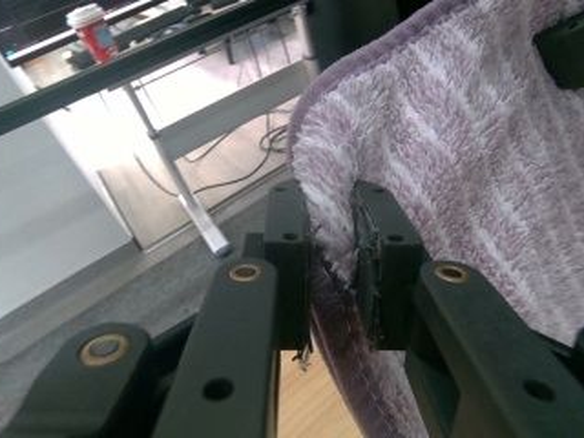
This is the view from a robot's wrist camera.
| pixel [77, 165] depth (inches) | 54 |
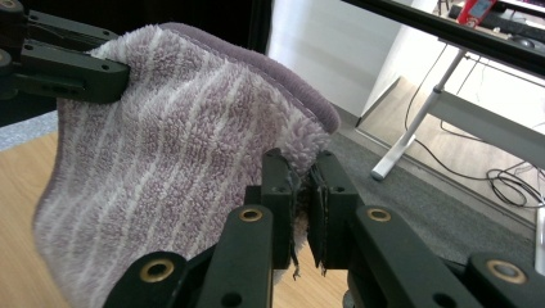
| pixel [397, 76] depth (inches) | 80 |
